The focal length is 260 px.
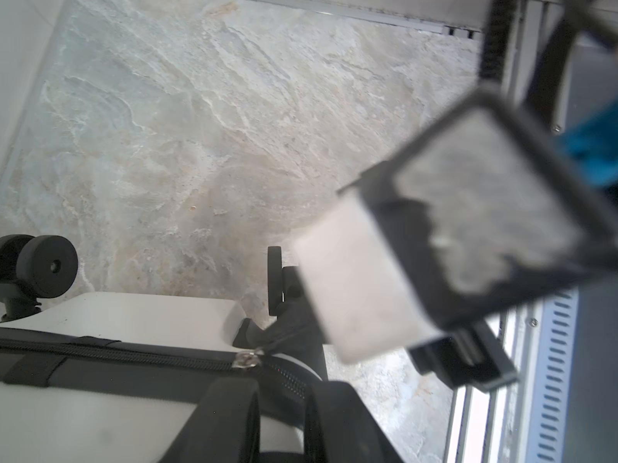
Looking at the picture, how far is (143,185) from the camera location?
1.200 ft

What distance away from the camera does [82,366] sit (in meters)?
0.111

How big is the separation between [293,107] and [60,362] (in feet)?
1.254

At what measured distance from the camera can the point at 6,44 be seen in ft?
1.125

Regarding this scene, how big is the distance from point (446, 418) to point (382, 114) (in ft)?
1.304

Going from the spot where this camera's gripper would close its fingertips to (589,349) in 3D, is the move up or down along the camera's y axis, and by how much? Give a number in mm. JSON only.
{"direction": "down", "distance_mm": 89}

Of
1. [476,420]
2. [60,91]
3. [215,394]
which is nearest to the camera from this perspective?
[215,394]

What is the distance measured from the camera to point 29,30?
14.36 inches

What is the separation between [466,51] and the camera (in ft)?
1.406

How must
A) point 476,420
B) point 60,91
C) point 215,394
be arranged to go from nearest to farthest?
point 215,394
point 476,420
point 60,91

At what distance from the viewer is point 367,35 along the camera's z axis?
1.399 ft

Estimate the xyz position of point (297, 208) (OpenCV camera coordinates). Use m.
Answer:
(-0.019, -0.029, 0.373)

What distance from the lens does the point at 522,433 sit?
341 millimetres

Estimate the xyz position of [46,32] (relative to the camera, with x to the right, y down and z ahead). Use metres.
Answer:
(-0.422, -0.301, 0.387)

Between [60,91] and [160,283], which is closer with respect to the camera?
[160,283]

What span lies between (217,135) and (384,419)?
434mm

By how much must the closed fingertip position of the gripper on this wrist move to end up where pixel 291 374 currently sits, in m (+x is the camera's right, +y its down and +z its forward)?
(0.001, 0.003, 0.013)

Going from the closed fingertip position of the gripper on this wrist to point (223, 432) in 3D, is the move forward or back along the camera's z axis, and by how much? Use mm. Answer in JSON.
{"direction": "back", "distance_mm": 38}

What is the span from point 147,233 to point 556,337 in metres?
0.566

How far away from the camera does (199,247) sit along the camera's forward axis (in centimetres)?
35.6

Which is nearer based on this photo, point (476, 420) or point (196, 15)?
point (476, 420)

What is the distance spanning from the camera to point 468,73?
42.3 centimetres

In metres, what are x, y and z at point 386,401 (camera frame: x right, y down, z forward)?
(0.098, 0.205, 0.339)

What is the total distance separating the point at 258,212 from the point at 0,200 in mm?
392

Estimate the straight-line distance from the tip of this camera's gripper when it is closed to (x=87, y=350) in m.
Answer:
0.106

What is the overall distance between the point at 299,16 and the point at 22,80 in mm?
446

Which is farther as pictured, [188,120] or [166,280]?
[188,120]
